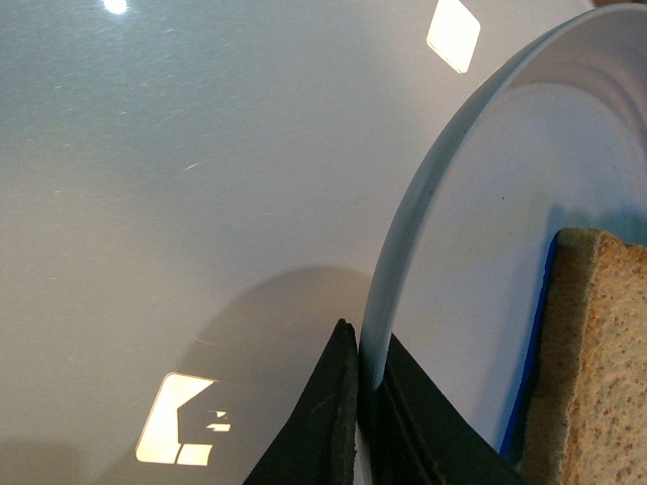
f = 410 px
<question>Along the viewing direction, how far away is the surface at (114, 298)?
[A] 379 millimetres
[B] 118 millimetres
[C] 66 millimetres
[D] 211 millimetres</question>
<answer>[D] 211 millimetres</answer>
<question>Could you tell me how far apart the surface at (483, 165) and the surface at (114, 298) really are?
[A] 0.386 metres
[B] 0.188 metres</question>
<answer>[B] 0.188 metres</answer>
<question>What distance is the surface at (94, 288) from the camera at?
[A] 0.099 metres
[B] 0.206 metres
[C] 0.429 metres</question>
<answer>[B] 0.206 metres</answer>
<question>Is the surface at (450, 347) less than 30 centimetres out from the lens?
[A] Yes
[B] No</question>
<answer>[A] Yes</answer>
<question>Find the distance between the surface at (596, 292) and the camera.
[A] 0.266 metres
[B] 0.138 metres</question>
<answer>[B] 0.138 metres</answer>
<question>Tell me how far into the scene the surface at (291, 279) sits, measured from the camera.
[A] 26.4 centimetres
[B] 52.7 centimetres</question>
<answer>[A] 26.4 centimetres</answer>
